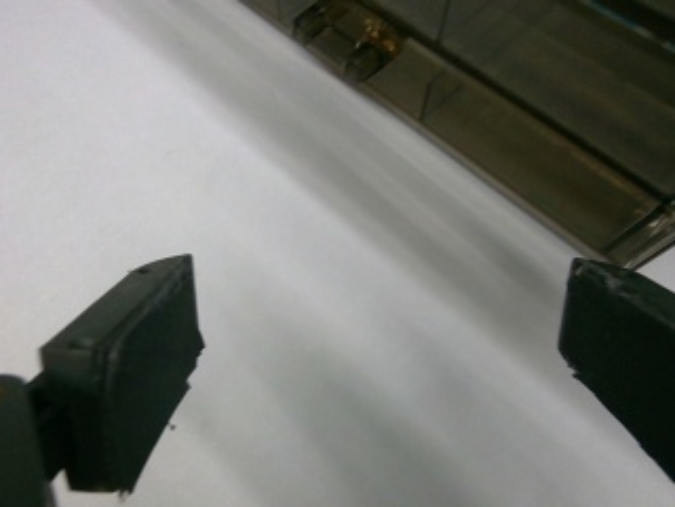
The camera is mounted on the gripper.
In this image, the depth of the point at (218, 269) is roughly 0.145 meters.
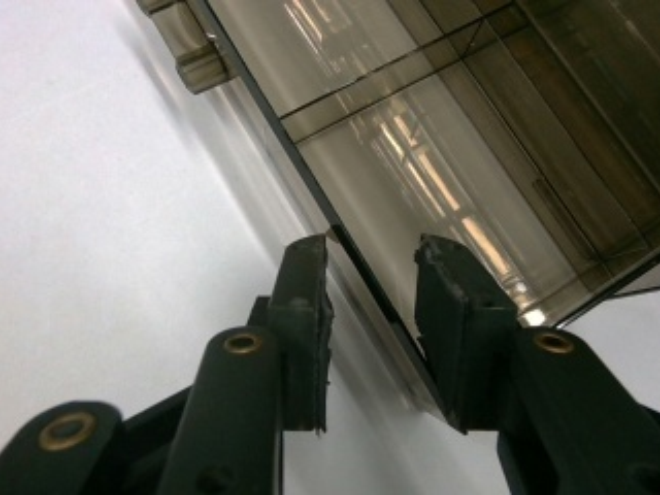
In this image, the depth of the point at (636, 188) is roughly 0.115 meters.
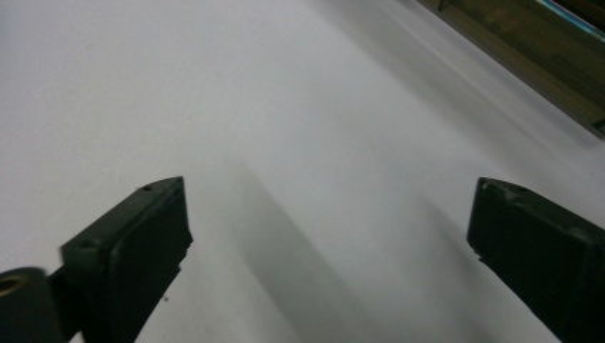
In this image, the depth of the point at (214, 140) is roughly 0.142 meters.
